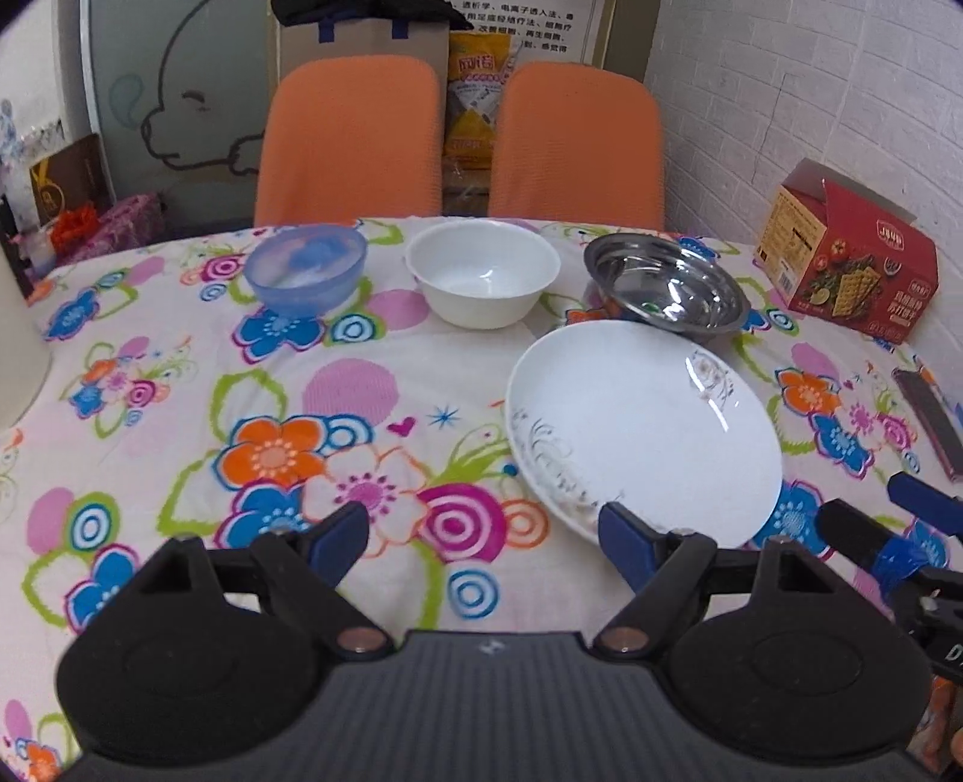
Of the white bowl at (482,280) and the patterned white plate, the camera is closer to the patterned white plate.
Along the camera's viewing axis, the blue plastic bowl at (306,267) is 35.4 centimeters out.
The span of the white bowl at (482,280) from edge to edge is 10.9 centimeters.
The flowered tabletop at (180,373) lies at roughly 27.8 centimeters from the camera.
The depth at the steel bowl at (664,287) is 37.2 centimeters.
